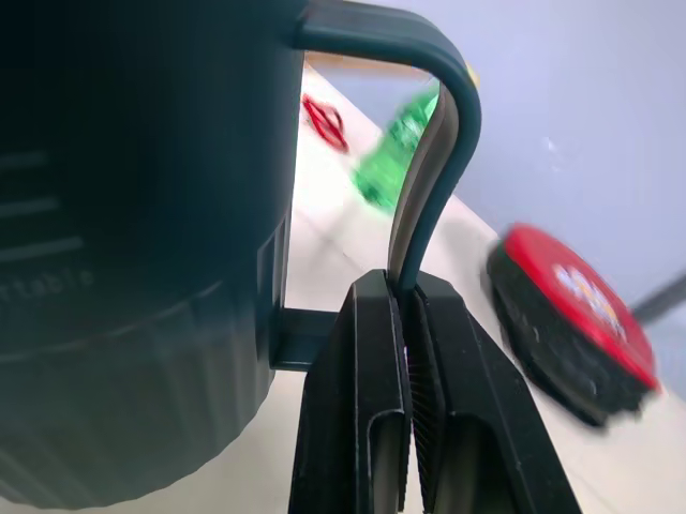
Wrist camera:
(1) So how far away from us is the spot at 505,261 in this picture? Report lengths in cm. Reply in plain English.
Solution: Estimated at 41.4 centimeters.
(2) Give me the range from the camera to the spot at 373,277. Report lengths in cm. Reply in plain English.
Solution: That's 8.5 centimeters.
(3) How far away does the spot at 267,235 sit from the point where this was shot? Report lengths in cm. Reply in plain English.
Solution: I'd say 7.4 centimeters.
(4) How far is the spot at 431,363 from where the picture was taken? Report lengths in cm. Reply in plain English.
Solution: About 6.5 centimeters from the camera.
